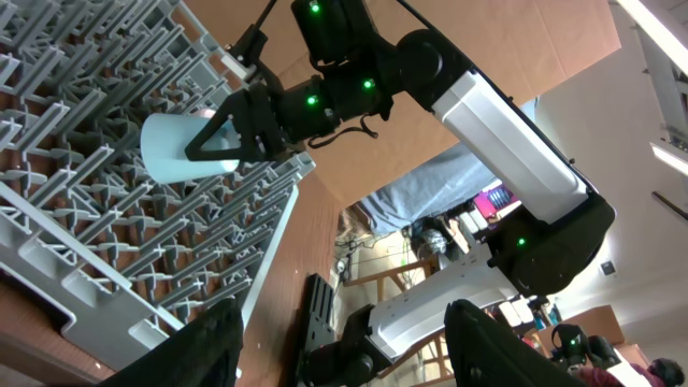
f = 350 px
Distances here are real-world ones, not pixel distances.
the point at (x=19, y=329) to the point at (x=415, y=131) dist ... 32.5 inches
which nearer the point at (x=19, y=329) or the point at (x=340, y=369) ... the point at (x=19, y=329)
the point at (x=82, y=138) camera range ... 16.7 inches
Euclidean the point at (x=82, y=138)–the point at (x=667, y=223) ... 210.3 inches
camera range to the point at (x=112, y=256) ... 15.0 inches
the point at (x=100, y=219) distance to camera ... 12.8 inches
